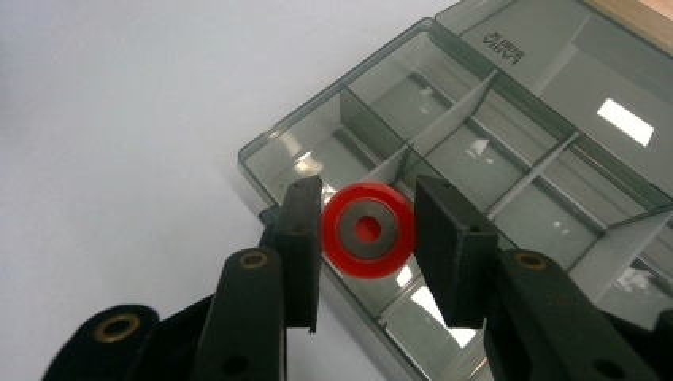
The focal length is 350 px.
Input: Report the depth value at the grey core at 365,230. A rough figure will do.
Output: Approx. 93 millimetres.
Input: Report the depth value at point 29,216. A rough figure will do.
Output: Approx. 195 millimetres.
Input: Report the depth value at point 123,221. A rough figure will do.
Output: Approx. 193 millimetres.
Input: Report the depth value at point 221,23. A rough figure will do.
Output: Approx. 244 millimetres.
